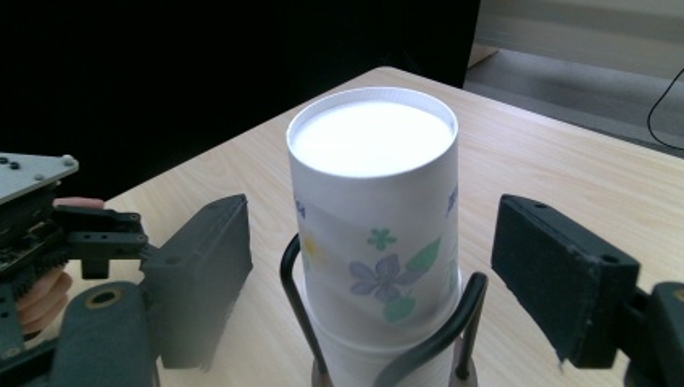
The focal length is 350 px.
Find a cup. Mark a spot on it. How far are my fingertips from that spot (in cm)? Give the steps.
Where the fingertips would meet: at (368, 213), depth ≈ 11.2 cm
Cup: at (373, 136), depth ≈ 11.6 cm
Ahead = object depth - fingertip depth = 11.6 - 11.2 = 0.4 cm
Right of the fingertips ≈ 0.2 cm
Down from the fingertips ≈ -2.5 cm
Straight-line distance = √(ahead² + right² + down²) = √(0.4² + 0.2² + (-2.5)²) = 2.5 cm
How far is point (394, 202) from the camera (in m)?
0.10
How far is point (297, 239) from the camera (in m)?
0.17
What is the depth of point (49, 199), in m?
0.22
